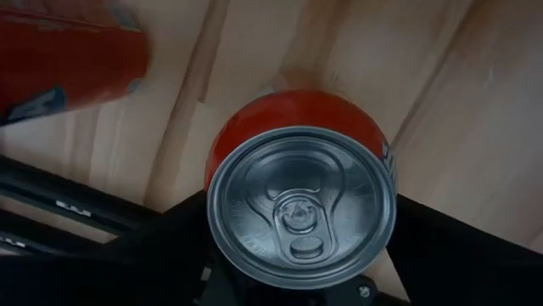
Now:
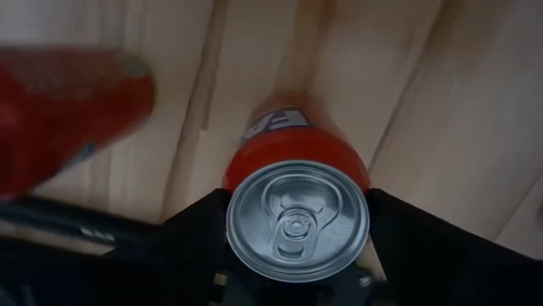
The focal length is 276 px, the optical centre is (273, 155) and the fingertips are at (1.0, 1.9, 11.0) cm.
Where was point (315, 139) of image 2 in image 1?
[327, 103]
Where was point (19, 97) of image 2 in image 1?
out of view
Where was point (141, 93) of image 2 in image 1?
[131, 50]
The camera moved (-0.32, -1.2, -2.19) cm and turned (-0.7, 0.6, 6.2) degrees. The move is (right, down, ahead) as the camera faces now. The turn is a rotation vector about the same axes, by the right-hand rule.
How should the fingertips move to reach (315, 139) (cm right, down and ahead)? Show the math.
In image 1: (327, 103)
Lens distortion: small
Without the rotation = (327, 103) rotated by (0.7, -0.6, -6.2) degrees = (318, 94)
Parallax in y = 94 - 139 = -45 px
Pixels from centre = 94 - 155 = -61 px
Depth = (focal length * move down - pixels from centre * move ahead) / parallax = (276 * (-1.2) - (-61) * (-2.19)) / (-45) = (-331.2 - 133.59) / (-45) = -464.79 / (-45) = 10.3 cm
Right of the camera = (x - centre x) * depth / focal length = (315 - 273) * 10.3 / 276 = 1.6 cm
Down from the camera = (y - centre y) * depth / focal length = (139 - 155) * 10.3 / 276 = -0.6 cm
From the fingertips = (right, down, depth) - fingertips = (1.6, -0.6, 10.3) - (1.0, 1.9, 11.0) = (0.6, -2.5, -0.7) cm
If I closed now, would that point be between the fingertips? no
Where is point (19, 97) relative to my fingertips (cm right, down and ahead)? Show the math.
In image 1: out of view, so can't triangulate
Estimated depth ~ 10.8 cm
Right of the camera ~ -10.1 cm
Down from the camera ~ -2.3 cm
From the fingertips = (right, down, depth) - fingertips = (-10.1, -2.3, 10.8) - (1.0, 1.9, 11.0) = (-11.1, -4.2, -0.2) cm
If I closed now, would that point be between the fingertips? no
